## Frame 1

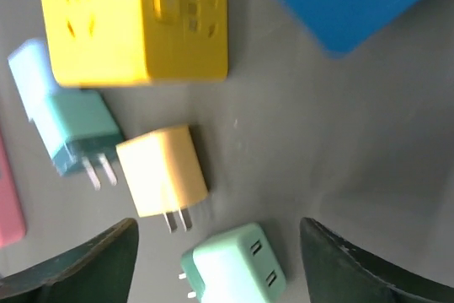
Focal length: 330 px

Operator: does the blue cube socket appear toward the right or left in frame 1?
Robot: left
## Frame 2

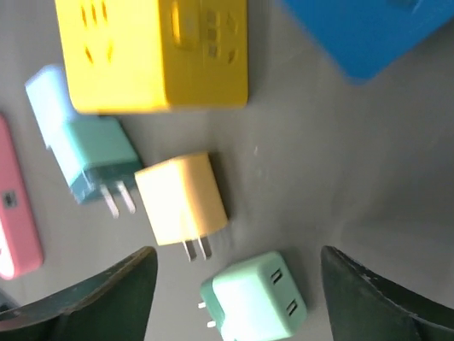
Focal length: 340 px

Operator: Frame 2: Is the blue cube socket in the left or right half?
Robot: left
